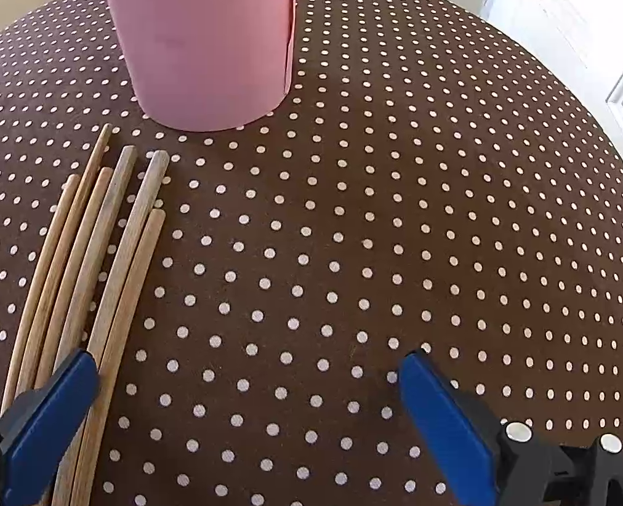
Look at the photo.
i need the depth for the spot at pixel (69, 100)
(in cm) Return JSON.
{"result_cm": 16.7}
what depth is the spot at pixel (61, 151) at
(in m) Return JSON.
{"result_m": 0.151}
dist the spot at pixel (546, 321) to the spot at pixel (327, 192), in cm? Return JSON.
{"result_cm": 11.3}
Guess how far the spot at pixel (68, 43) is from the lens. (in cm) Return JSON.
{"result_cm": 19.2}
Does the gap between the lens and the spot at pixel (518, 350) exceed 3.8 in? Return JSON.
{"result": true}
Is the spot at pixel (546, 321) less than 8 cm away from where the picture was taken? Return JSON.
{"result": false}
